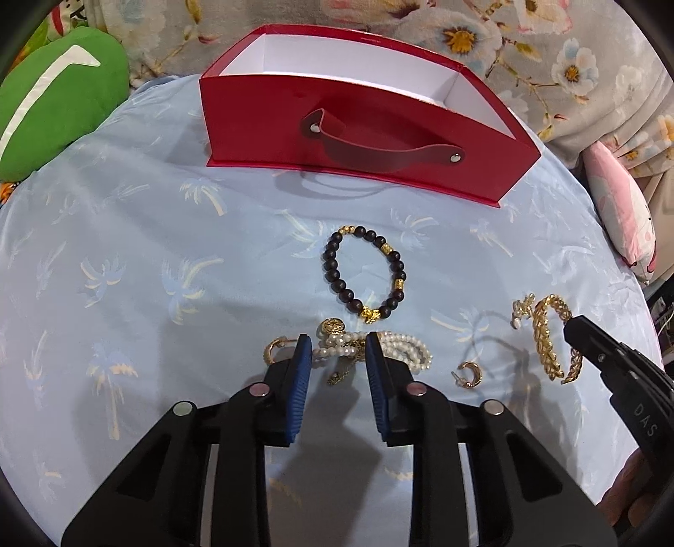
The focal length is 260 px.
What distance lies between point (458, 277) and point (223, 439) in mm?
187

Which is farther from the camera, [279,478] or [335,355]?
[335,355]

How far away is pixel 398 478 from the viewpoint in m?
0.102

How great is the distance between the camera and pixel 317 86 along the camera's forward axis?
0.153 m

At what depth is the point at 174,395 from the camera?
0.106m

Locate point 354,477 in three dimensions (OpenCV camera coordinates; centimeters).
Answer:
(0.9, 10.3, 10.1)

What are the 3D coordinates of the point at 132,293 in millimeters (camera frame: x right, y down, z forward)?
(-133, 13, 129)

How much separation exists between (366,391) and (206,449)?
0.089 m

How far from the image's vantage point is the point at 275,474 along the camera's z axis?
9.6cm

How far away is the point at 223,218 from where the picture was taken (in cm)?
17.6

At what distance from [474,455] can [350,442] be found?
0.072m

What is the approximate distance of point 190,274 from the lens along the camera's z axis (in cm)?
14.6

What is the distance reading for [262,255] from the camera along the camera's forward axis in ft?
0.540

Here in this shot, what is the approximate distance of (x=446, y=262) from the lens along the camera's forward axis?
19.3cm

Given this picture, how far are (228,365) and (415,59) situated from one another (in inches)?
18.10

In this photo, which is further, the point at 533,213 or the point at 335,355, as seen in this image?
the point at 533,213

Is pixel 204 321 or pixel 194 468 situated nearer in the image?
pixel 194 468

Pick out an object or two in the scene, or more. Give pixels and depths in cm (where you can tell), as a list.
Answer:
- red open box [358,139]
- gold hoop [274,349]
- small gold earring [468,375]: 14.2 cm
- pearl bracelet [343,347]
- black bead bracelet [365,274]
- green cushion [55,105]
